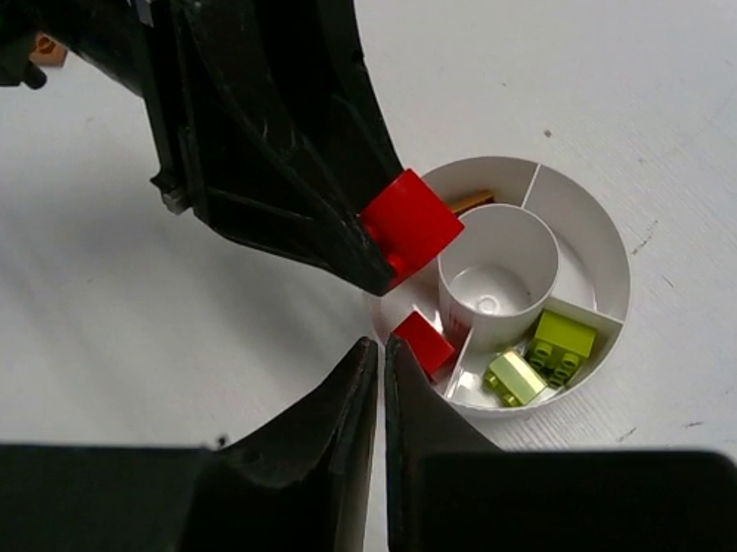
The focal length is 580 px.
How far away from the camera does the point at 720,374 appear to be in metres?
0.370

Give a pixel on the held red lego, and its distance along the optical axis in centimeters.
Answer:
(409, 220), 22.5 centimeters

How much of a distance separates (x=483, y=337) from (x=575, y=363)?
2.12 inches

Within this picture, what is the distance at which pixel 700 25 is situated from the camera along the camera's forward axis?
17.93 inches

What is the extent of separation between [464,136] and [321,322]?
182 mm

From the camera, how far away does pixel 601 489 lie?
0.032m

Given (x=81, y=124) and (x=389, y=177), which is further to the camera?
(x=81, y=124)

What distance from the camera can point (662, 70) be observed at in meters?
0.447

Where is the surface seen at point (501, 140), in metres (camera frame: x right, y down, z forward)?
(0.104, -0.105, 0.446)

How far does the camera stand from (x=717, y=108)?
431 mm

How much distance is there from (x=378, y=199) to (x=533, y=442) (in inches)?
8.96

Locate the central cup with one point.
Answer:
(502,272)

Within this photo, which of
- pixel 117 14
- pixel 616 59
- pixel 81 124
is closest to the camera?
pixel 117 14

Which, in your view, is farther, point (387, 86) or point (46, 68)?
point (46, 68)

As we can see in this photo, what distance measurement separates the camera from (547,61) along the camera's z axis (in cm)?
46.3

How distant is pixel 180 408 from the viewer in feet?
1.349

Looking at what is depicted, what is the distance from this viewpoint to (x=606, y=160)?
1.409 ft

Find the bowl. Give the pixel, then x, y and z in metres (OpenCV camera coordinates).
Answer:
(606,241), at (0.138, -0.020, 0.328)

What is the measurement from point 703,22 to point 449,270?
318 millimetres

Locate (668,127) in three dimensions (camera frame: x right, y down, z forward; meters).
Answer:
(0.231, -0.114, 0.431)
